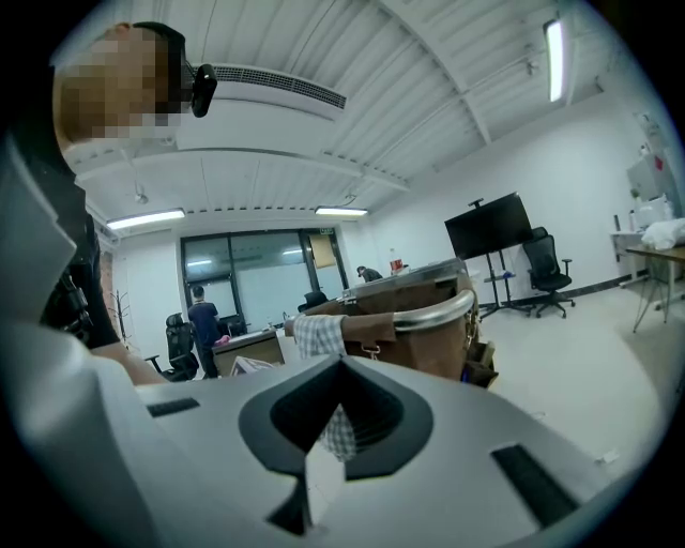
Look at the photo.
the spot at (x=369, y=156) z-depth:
2.23 meters.
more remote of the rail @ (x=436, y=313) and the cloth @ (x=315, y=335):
The cloth.
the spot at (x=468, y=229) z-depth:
2.10 meters.
